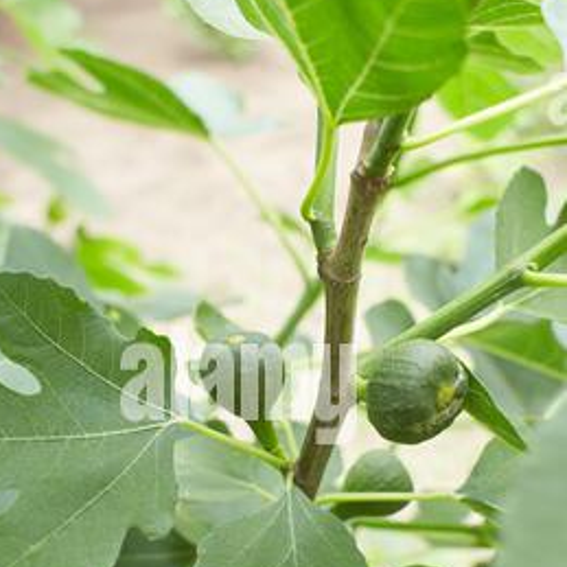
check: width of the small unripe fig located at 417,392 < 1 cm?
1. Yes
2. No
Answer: 2
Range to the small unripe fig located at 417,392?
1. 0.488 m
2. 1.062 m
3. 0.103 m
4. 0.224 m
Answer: 1
